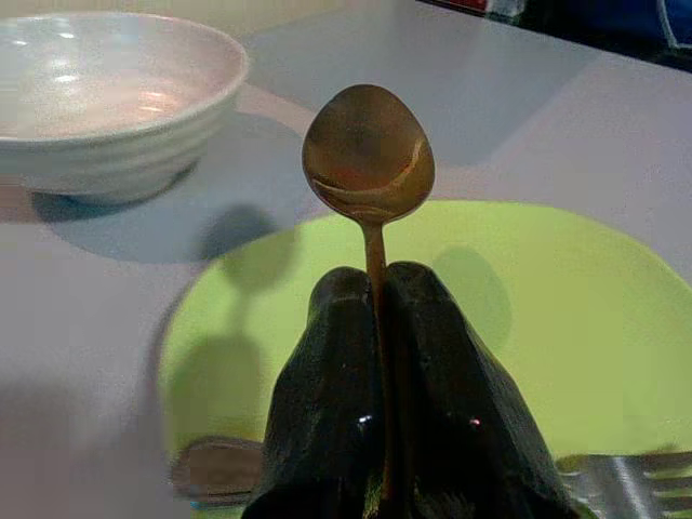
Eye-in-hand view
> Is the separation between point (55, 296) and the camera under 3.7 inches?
No
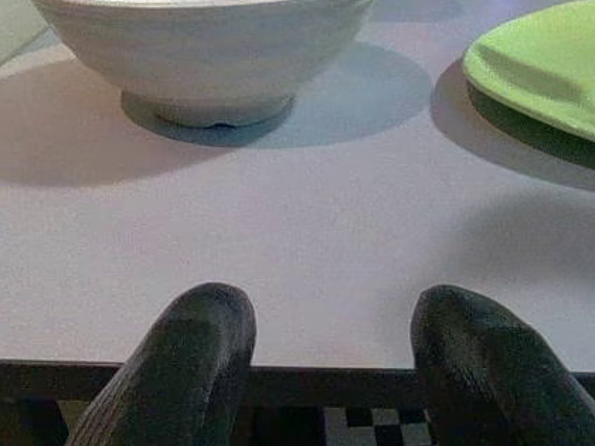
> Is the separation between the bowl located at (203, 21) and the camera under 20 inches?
Yes
